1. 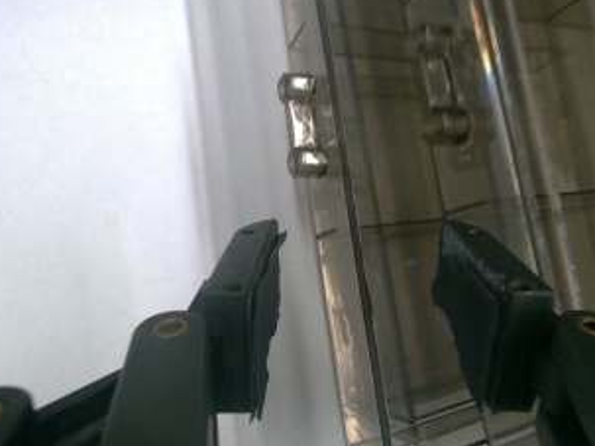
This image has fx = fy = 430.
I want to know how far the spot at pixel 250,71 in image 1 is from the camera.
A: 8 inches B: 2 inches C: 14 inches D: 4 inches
A

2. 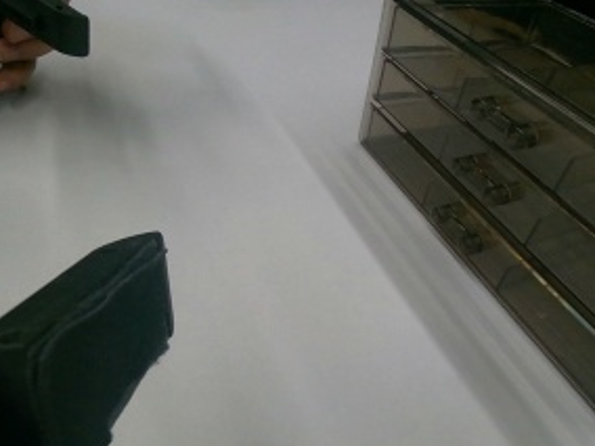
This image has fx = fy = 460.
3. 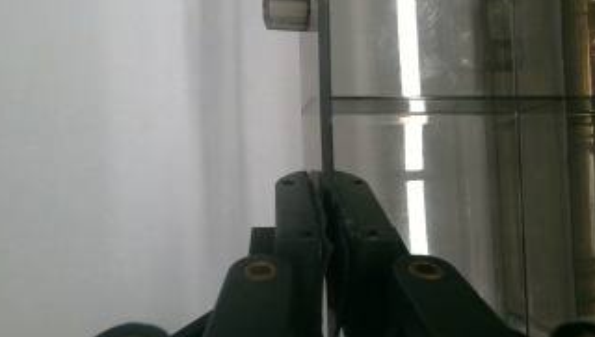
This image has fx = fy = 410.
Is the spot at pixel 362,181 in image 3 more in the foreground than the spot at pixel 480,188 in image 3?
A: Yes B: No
A

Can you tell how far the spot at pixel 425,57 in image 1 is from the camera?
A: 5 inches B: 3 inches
A

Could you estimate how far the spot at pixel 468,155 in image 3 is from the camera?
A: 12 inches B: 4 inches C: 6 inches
C

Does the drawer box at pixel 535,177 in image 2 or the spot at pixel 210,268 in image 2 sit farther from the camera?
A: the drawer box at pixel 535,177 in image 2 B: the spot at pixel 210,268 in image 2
B

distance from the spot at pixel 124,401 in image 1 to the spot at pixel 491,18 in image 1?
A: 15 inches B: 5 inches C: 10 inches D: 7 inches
B

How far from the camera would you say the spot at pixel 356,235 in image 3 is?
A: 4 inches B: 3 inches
B

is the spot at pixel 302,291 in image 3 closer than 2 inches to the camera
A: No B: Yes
A

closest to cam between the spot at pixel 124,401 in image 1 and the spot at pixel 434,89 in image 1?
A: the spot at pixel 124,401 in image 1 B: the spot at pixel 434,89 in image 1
A

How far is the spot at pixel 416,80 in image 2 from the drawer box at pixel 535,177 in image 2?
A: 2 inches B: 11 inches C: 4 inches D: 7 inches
C

